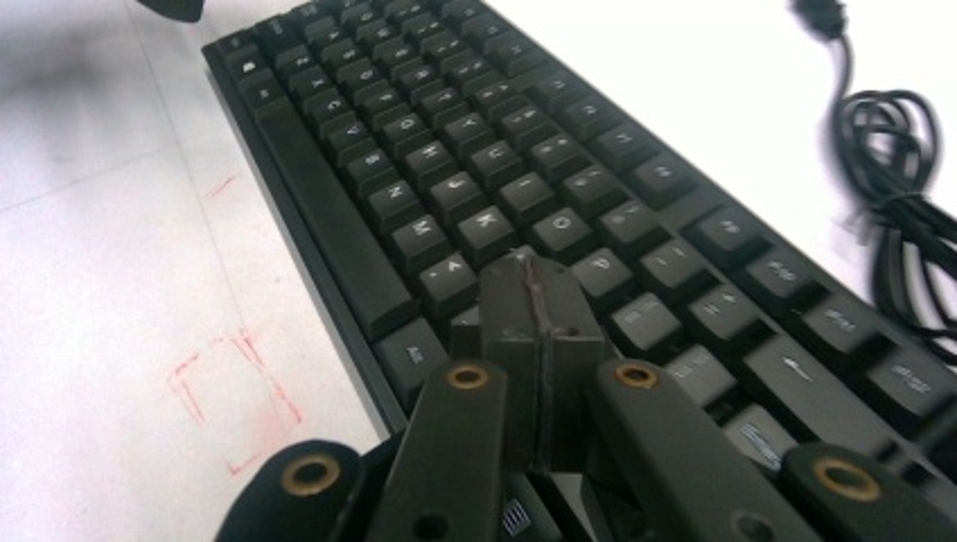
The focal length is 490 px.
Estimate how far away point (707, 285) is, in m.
0.138
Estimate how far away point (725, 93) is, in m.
0.214
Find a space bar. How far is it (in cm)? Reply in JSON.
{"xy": [366, 276], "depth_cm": 15.0}
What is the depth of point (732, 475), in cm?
5.3
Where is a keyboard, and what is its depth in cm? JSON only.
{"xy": [450, 159], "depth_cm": 17.2}
